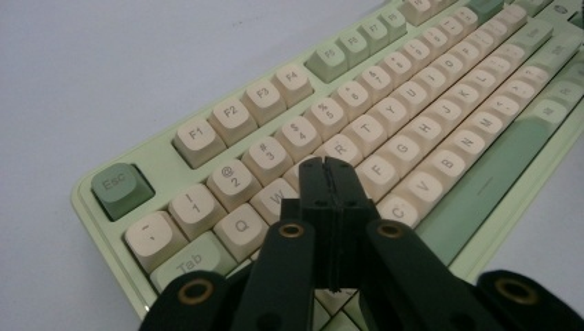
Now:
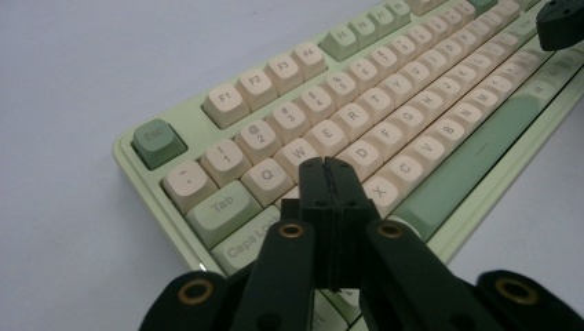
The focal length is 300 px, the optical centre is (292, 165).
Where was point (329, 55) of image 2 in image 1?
[316, 76]
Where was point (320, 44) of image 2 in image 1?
[306, 64]
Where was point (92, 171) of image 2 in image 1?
[58, 211]
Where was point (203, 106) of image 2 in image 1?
[173, 142]
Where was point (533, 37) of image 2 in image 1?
[541, 48]
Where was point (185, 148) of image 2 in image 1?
[152, 192]
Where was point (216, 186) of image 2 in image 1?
[186, 239]
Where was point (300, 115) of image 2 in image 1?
[281, 151]
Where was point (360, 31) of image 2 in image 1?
[349, 47]
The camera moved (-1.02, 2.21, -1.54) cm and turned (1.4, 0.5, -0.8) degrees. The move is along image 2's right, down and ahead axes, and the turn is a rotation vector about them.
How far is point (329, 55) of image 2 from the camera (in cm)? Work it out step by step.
Match in image 1: (316, 76)
Lens distortion: small
Corrected for the turn = (316, 76) rotated by (-1.4, -0.5, 0.8) degrees = (314, 84)
Parallax in y = 84 − 55 = 29 px
Pixels from centre = 84 − 165 = -81 px
Depth = (focal length × move down − pixels from centre × move ahead) ÷ parallax = (300 × 2.21 − (-81) × (-1.54)) ÷ 29 = (663 − 124.74) ÷ 29 = 538.26 ÷ 29 = 18.6 cm
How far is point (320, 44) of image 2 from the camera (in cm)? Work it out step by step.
Match in image 1: (306, 64)
Lens distortion: small
Corrected for the turn = (306, 64) rotated by (-1.4, -0.5, 0.8) degrees = (305, 72)
Parallax in y = 72 − 44 = 28 px
Pixels from centre = 72 − 165 = -93 px
Depth = (focal length × move down − pixels from centre × move ahead) ÷ parallax = (300 × 2.21 − (-93) × (-1.54)) ÷ 28 = (663 − 143.22) ÷ 28 = 519.78 ÷ 28 = 18.6 cm
